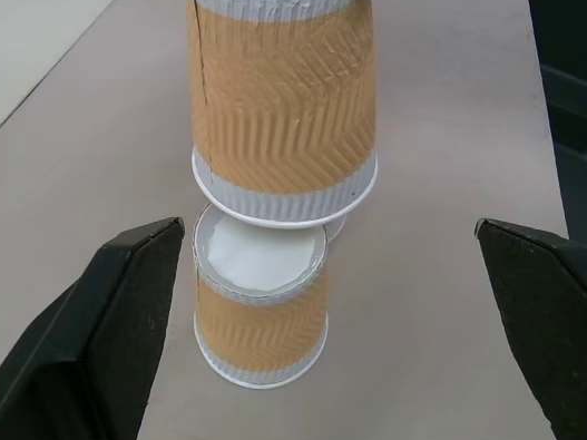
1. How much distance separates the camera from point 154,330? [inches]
3.3 inches
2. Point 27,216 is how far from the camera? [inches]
10.5 inches
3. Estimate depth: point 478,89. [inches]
14.3 inches
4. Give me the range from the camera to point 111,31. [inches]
14.7 inches
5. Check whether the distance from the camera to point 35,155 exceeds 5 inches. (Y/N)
Y
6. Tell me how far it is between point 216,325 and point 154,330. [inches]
4.7 inches
